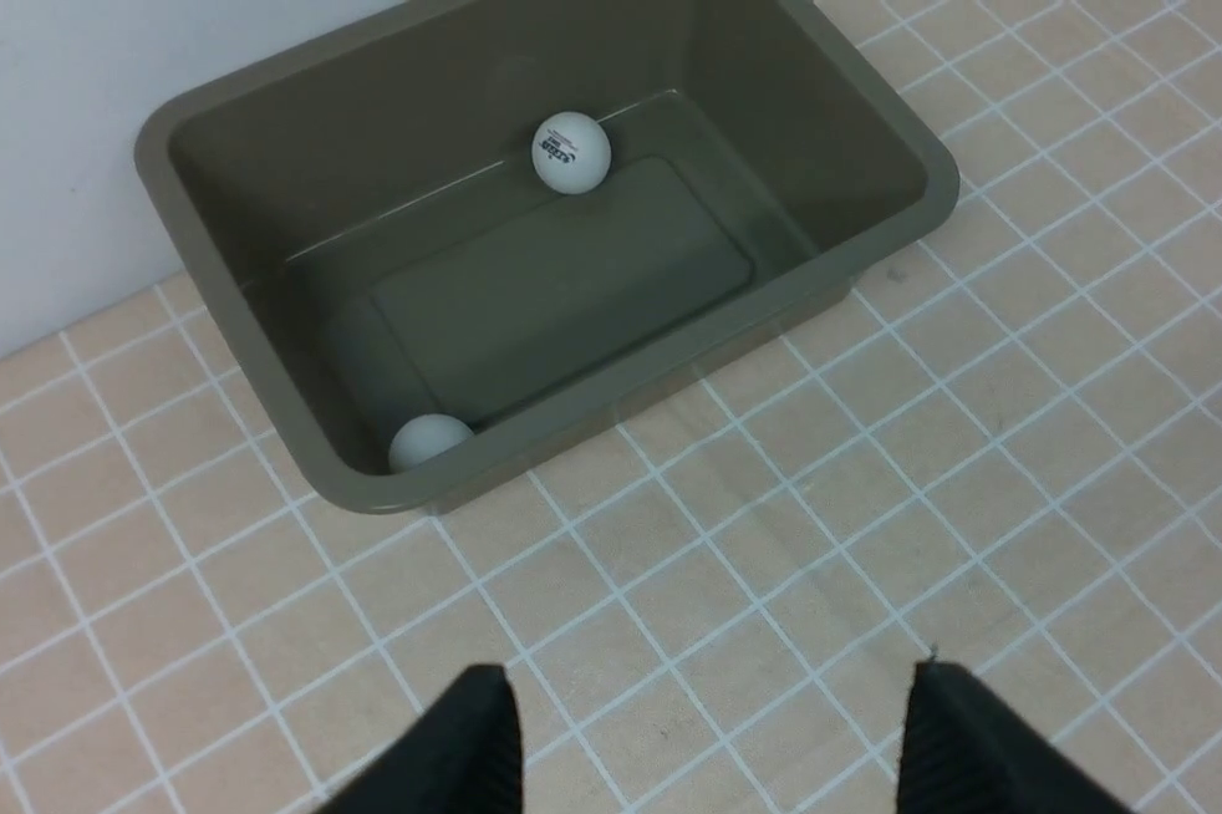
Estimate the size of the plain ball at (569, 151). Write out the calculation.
Actual size ~ 4.0 cm
Edges: (552, 116), (589, 189)
Apparent size = sqrt((589 - 552)**2 + (189 - 116)**2) = 82 px
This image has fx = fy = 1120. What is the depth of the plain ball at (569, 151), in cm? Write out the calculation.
Depth = focal length * actual size / apparent size = 1120 * 4.0 / 82 = 54.6 cm
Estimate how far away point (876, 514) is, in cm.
52.5
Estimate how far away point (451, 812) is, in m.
0.09
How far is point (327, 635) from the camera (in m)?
0.48
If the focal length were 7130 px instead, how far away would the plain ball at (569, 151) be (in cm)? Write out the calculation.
Depth = focal length * actual size / apparent size = 7130 * 4.0 / 82 = 347.8 cm
